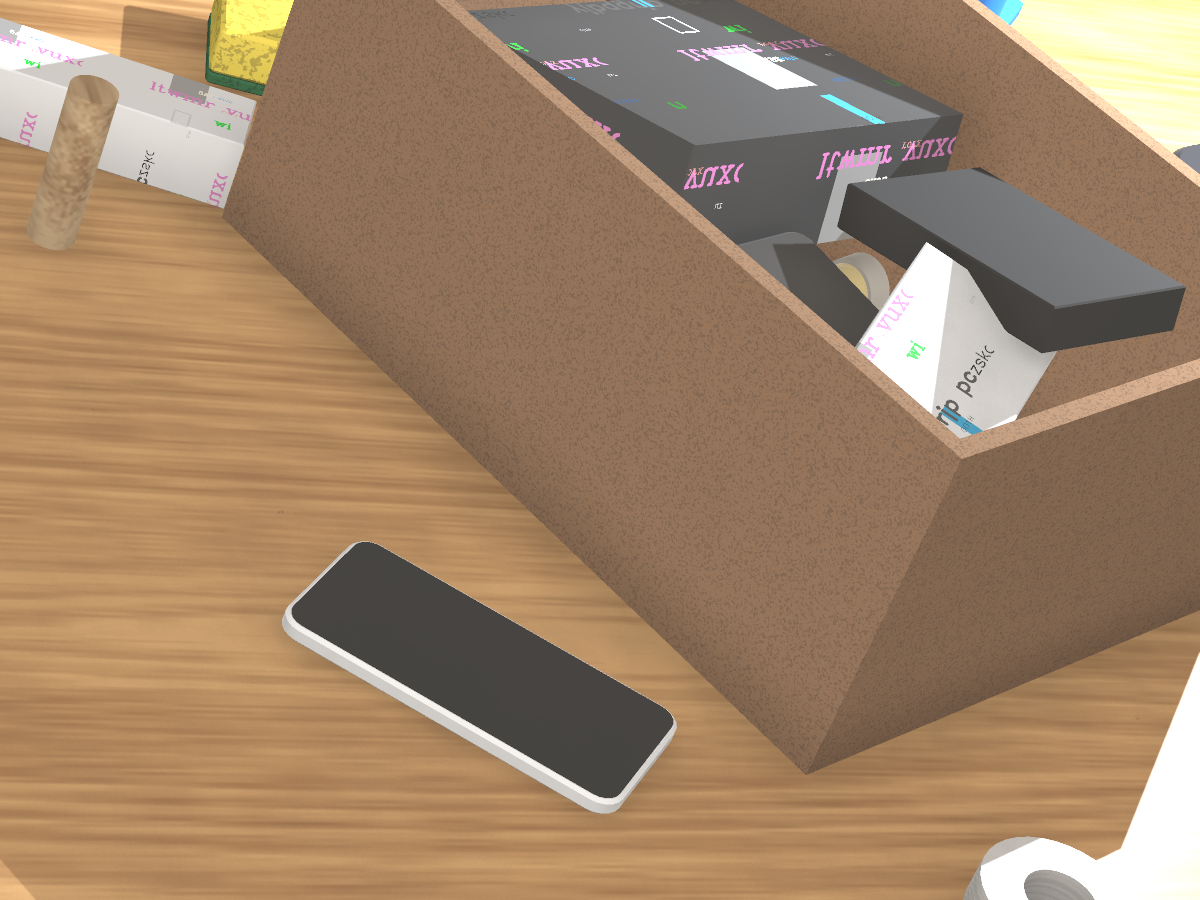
3.4 m: is the box located at column 1016, row 257 farther than that from the camera? Return a boolean.
=> false
What is the distance between the camera and pixel column 875, row 451 (m)?
=> 1.44 m
What is the distance between the camera and the phone located at column 481, row 676 (m)?
=> 1.47 m
How far is the cylinder located at column 72, row 162 from me, looking through this camera (m)?
=> 1.60 m
Find the depth of pixel column 724, row 499. (Unit: m)
=> 1.50 m
Hey, which is nearer the camera, pixel column 612, row 887 or pixel column 1117, row 94?
=> pixel column 612, row 887
For pixel column 823, row 359 and pixel column 943, row 89, whose distance to the camera is larger?
=> pixel column 943, row 89
Determine whether pixel column 998, row 7 is located at a distance greater than 0.86 m from the camera. Return a boolean.
=> true
